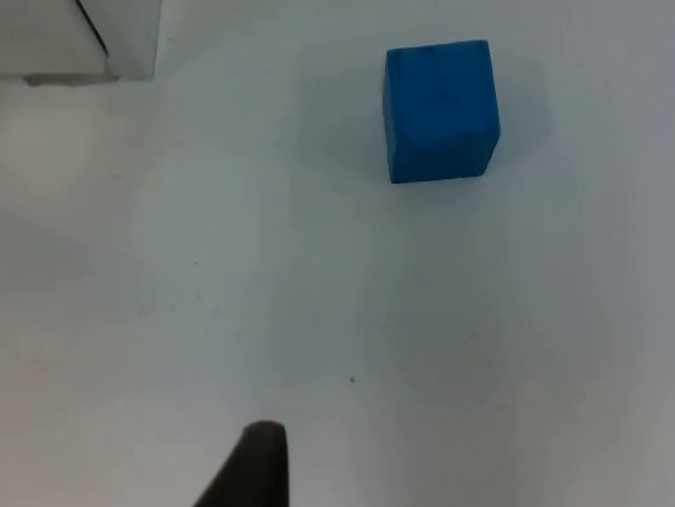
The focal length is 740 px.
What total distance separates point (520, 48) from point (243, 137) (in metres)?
0.16

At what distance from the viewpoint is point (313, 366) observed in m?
0.36

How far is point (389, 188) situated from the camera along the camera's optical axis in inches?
15.49

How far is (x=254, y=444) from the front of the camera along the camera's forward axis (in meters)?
0.11

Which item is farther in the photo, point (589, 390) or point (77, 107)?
point (77, 107)

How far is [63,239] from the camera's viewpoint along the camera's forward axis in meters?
0.39

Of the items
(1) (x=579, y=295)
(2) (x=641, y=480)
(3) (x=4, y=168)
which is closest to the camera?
(2) (x=641, y=480)

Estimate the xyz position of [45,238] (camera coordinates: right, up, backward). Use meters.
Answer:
(-0.154, 0.008, -0.390)

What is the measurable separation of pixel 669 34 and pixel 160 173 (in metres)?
0.29

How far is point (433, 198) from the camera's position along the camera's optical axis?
0.39 meters

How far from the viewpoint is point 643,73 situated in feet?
1.35

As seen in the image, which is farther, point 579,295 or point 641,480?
point 579,295

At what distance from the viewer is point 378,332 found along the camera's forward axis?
0.37m

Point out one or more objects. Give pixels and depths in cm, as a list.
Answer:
- small blue cube block (442, 109): 35.1 cm

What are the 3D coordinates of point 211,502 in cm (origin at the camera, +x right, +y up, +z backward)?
(-1.5, -3.0, -8.9)

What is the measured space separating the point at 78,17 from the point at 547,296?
0.27m

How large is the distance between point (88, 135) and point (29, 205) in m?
0.05

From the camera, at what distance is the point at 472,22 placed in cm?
42.4
